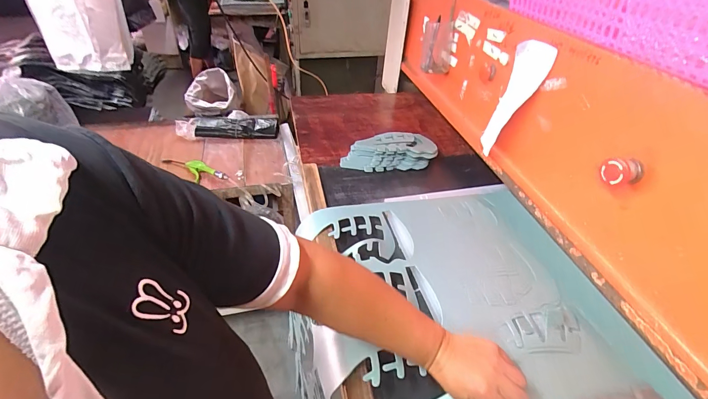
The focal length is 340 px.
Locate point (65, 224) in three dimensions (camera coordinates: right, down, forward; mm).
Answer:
(-149, 13, 176)

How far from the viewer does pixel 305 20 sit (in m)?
1.799

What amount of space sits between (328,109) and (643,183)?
80.4 cm

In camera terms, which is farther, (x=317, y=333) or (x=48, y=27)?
(x=48, y=27)

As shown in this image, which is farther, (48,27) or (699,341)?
(48,27)

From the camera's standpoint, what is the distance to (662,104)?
411 mm

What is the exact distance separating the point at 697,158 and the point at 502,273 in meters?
0.279

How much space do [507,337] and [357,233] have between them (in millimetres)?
284

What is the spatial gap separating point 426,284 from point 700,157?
36.7 cm

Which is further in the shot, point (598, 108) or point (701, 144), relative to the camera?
point (598, 108)

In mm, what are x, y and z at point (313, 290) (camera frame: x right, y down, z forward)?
(-41, 91, 339)

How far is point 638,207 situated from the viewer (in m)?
0.446

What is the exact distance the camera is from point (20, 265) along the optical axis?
0.149m

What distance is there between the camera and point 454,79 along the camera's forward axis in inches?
34.44

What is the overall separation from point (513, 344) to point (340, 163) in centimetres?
53.4

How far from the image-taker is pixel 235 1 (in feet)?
7.812

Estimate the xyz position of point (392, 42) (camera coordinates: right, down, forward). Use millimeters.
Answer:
(132, -541, 1173)

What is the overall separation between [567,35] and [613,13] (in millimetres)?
70

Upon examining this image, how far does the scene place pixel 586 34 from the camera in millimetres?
511

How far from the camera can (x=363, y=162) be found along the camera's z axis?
0.813m

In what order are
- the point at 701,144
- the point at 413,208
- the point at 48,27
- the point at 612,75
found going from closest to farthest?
the point at 701,144 → the point at 612,75 → the point at 413,208 → the point at 48,27

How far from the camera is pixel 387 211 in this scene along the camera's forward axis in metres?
0.661

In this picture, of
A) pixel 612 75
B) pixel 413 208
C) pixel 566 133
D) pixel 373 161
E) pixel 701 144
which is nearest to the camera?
pixel 701 144
